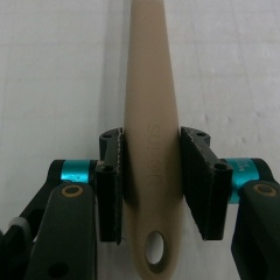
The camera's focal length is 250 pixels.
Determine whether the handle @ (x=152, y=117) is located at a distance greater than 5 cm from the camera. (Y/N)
Y.

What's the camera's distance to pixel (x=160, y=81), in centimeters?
10.0 cm.

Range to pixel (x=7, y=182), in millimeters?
106 mm.

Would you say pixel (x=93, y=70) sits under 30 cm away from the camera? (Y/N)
Y.

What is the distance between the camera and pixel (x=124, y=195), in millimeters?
89 mm.

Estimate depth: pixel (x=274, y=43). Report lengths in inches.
5.5 in.

